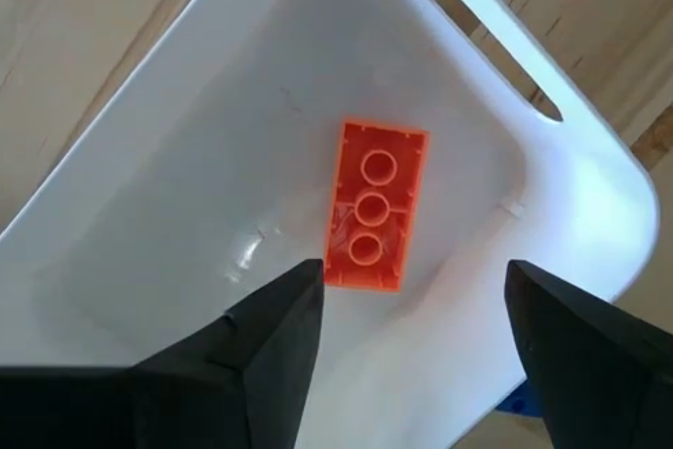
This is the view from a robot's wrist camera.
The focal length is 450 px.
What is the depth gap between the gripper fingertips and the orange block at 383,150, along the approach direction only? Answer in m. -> 0.061 m
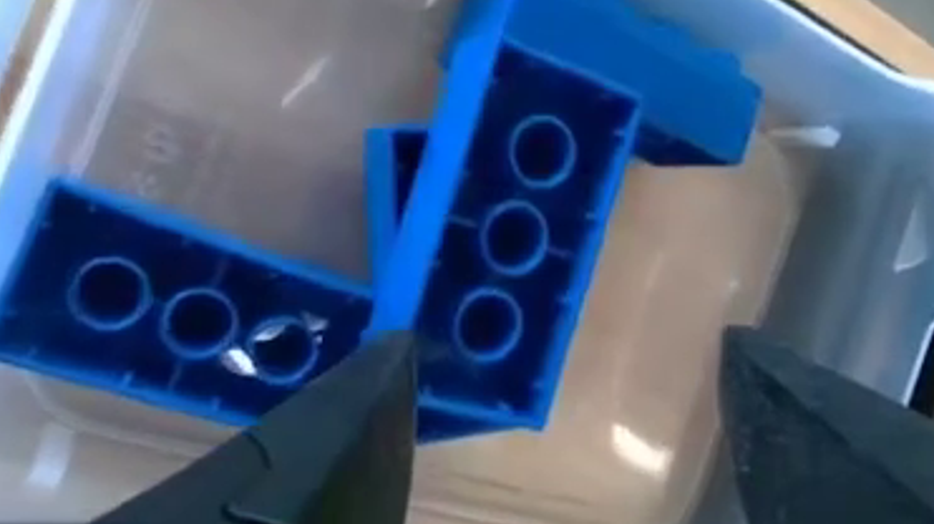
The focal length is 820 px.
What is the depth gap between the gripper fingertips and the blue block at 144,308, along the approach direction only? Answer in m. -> 0.031 m
